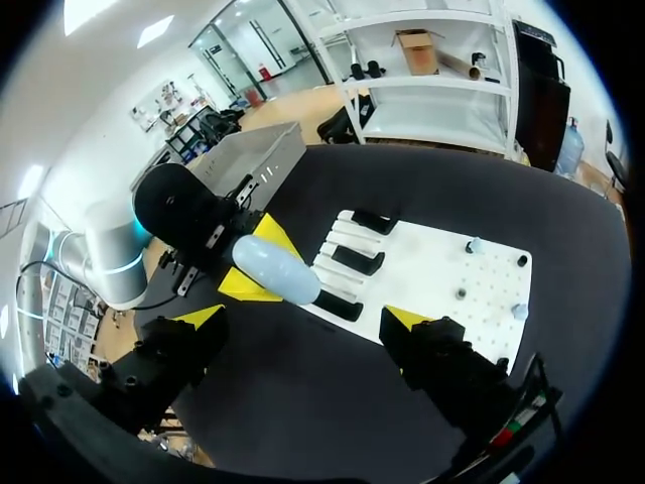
Measured from the camera, the farther of the case at pixel (274, 270) and the white board at pixel (433, 266) is the white board.
The maximum extent of the case at pixel (274, 270) is roughly 5.7 centimetres.
A grasp on the case at pixel (274, 270) requires a jaw opening of about 2.4 centimetres.
